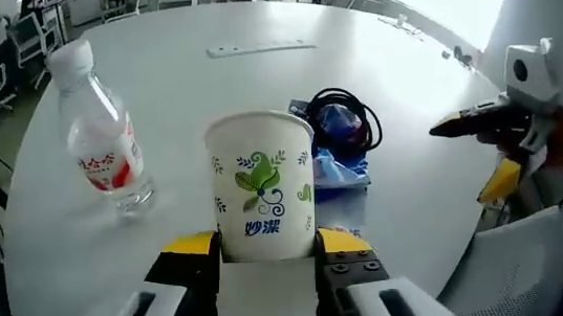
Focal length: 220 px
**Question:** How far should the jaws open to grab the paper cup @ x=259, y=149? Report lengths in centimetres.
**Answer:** 5.1

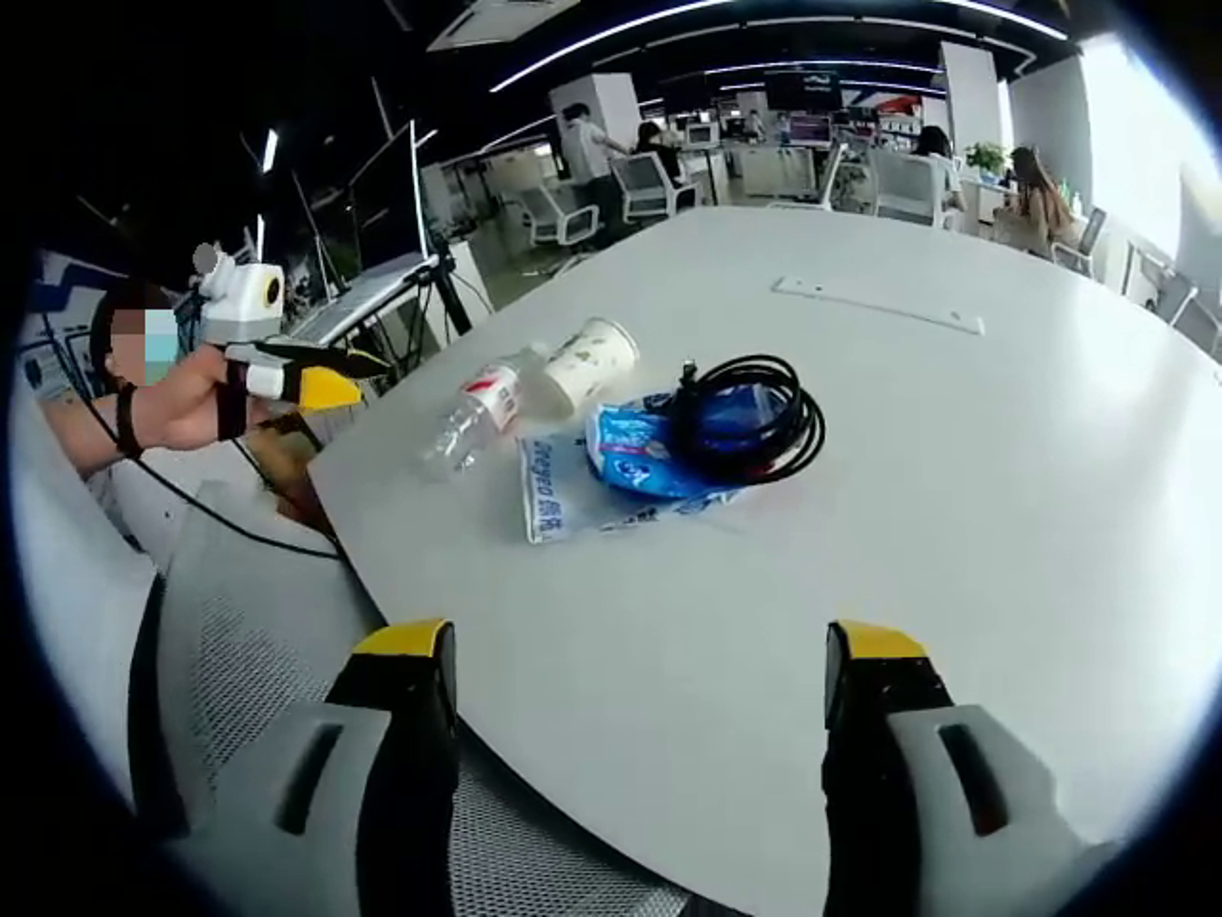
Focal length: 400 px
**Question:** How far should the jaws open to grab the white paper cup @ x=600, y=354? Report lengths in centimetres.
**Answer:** 5.4

